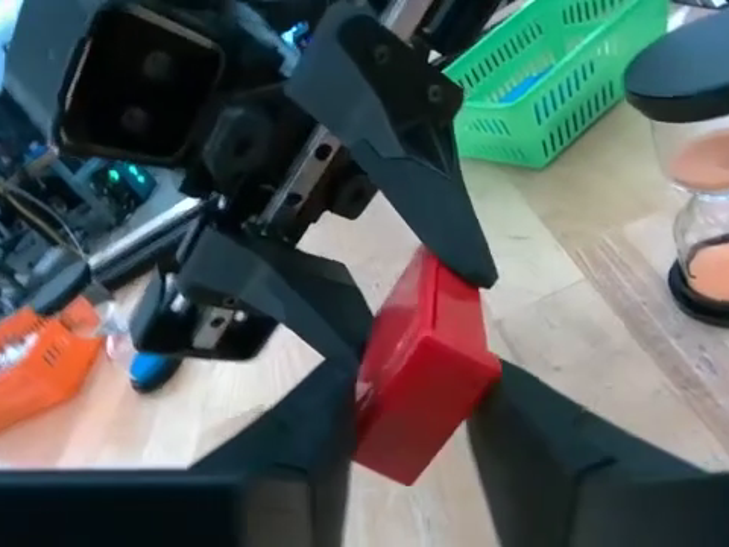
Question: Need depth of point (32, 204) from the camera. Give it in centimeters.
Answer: Estimated at 382.9 centimeters.

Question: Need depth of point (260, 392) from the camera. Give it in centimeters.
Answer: Estimated at 29.5 centimeters.

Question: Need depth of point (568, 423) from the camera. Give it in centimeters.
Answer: Estimated at 7.0 centimeters.

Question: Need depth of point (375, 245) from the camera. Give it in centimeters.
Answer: Estimated at 35.0 centimeters.

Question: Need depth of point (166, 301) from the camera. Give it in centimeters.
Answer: Estimated at 17.4 centimeters.

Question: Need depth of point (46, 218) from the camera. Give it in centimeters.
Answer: Estimated at 388.9 centimeters.

